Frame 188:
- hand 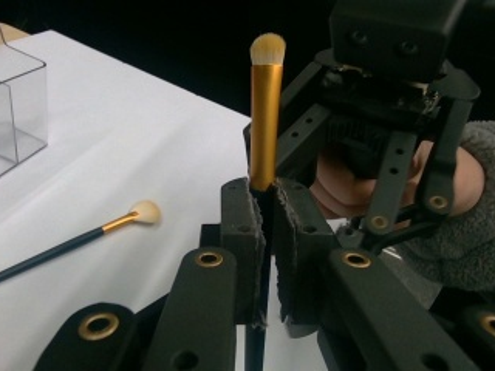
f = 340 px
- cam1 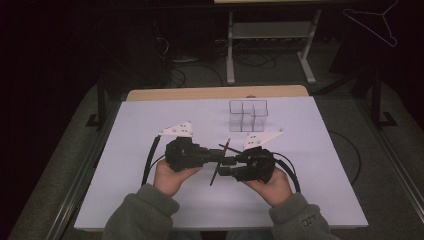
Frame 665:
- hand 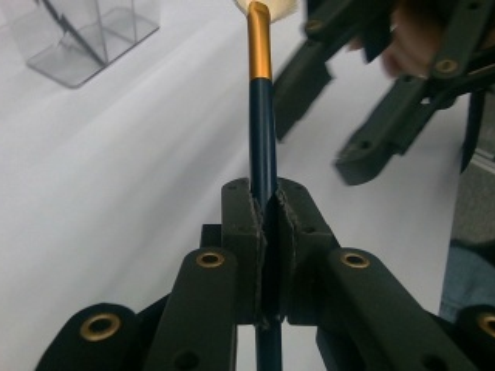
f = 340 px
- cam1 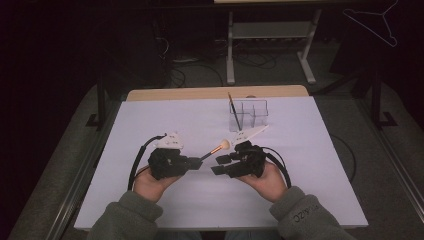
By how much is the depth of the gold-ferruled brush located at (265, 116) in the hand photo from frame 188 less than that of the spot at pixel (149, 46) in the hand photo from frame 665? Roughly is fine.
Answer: 0.24 m
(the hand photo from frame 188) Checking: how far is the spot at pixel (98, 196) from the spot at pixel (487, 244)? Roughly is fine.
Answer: 0.30 m
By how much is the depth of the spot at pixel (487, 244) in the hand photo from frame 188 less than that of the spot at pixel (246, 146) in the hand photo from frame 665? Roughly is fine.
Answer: 0.06 m
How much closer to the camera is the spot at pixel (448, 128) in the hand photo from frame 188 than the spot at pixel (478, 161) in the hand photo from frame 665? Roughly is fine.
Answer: 1.14 m
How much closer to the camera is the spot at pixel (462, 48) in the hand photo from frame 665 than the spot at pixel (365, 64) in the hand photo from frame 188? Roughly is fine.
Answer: 0.04 m
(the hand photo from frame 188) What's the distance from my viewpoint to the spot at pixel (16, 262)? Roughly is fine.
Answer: 0.23 m
